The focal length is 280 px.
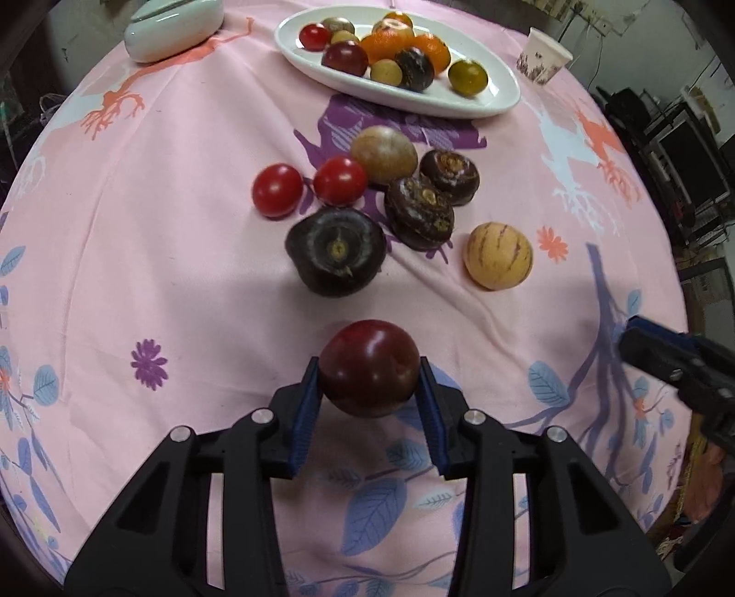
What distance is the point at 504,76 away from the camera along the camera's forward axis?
222mm

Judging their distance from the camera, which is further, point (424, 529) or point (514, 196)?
point (514, 196)

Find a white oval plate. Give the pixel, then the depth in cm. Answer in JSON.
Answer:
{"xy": [500, 92], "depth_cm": 21.8}

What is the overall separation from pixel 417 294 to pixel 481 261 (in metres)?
0.040

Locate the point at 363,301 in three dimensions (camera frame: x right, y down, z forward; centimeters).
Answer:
(-0.2, 0.5, 14.9)

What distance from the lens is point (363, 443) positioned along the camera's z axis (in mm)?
128

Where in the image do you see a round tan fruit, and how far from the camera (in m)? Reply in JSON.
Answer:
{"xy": [383, 154], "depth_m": 0.144}

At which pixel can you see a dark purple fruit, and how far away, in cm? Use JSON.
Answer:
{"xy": [336, 250], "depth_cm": 13.3}

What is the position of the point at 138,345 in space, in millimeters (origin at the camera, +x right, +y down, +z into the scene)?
(-126, 30, 116)

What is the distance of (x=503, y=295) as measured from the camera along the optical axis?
0.165m

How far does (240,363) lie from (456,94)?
0.943ft

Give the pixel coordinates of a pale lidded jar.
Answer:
(172,25)

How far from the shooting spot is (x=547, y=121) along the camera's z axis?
247 millimetres

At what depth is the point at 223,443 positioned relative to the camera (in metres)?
0.067

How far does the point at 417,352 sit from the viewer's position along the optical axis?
11.2 centimetres

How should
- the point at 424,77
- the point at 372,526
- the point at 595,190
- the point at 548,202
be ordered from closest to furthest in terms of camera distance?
the point at 372,526, the point at 424,77, the point at 548,202, the point at 595,190

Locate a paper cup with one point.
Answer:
[542,57]

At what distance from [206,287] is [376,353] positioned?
10.0 centimetres

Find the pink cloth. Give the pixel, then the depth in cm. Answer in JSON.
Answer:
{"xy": [137, 256], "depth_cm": 12.8}

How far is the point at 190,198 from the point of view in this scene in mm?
144

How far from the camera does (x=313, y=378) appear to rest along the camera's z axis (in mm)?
103

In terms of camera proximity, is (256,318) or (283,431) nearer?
(283,431)

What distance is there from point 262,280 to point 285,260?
0.017 metres
